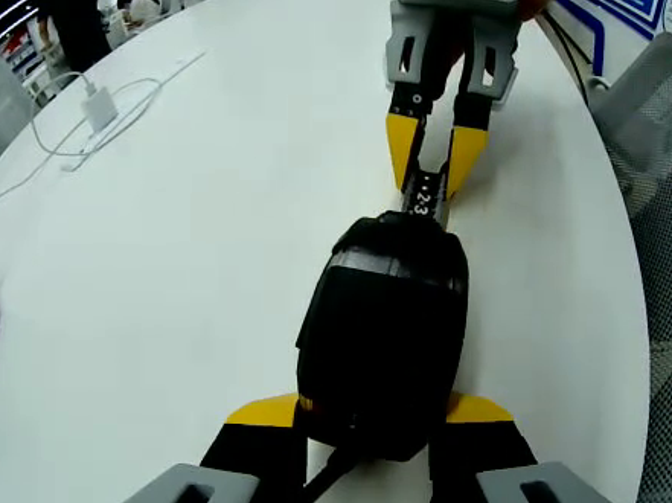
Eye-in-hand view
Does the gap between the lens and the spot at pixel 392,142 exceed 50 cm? No.
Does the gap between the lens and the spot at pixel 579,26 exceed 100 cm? Yes.
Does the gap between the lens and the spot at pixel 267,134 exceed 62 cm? No.
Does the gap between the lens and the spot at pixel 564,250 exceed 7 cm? Yes.
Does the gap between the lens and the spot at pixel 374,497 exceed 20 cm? No.
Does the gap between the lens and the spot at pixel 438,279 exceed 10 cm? No.
